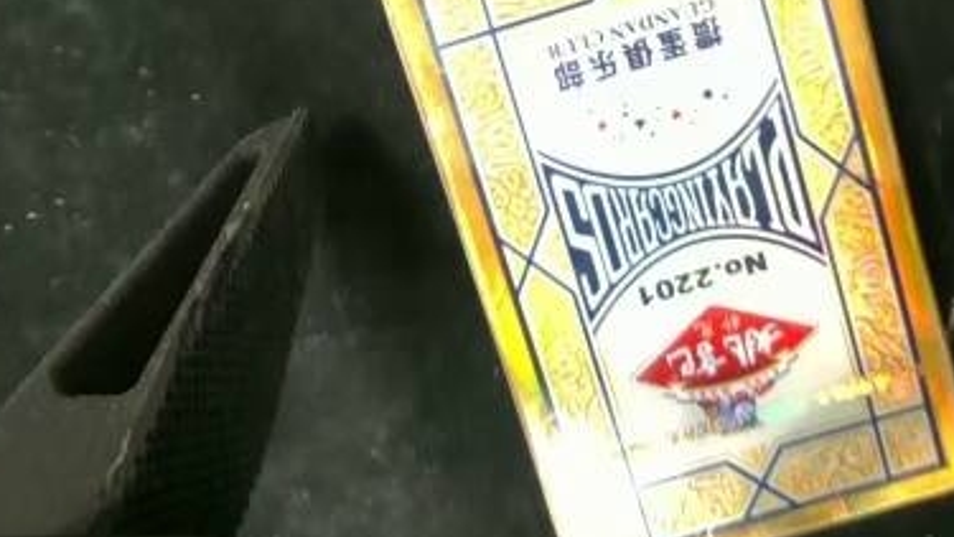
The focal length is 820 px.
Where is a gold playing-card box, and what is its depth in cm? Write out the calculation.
Location: (629, 19)
Opposite edges: (476, 281), (894, 150)
Size in the image = sqrt((894 - 476)^2 + (281 - 150)^2) = 438 px
Actual size ≈ 6.0 cm
Distance = focal length * actual size / size in the image = 820 * 6.0 / 438 = 11.2 cm
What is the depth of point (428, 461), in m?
0.135
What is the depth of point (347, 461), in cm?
13.5
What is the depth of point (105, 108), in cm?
12.8
